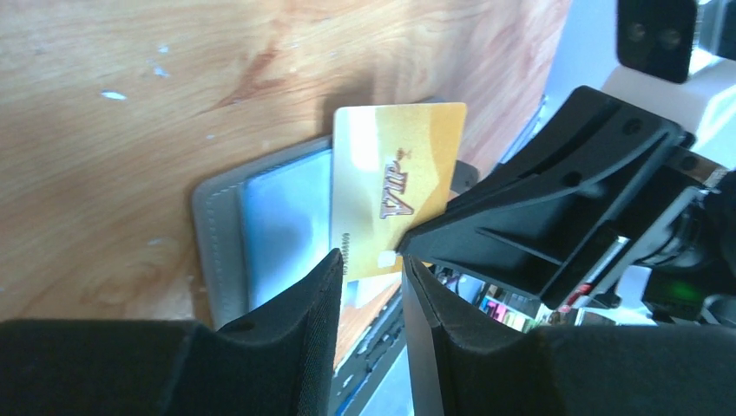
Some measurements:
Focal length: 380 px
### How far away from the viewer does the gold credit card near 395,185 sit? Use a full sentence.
Seen from the camera, the gold credit card near 395,185 lies at a depth of 6.3in.

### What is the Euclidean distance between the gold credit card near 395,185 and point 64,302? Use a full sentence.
As the crow flies, the gold credit card near 395,185 to point 64,302 is 4.5in.

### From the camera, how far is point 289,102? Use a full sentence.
Point 289,102 sits 4.7in from the camera.

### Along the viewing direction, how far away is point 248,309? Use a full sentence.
In camera coordinates, point 248,309 has a depth of 5.3in.

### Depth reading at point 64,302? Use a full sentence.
From where the picture was taken, point 64,302 is about 3.3in away.

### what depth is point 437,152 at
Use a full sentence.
The estimated depth of point 437,152 from the camera is 6.2in.

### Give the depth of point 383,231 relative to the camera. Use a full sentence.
The estimated depth of point 383,231 from the camera is 6.8in.

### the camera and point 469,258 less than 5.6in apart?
No.

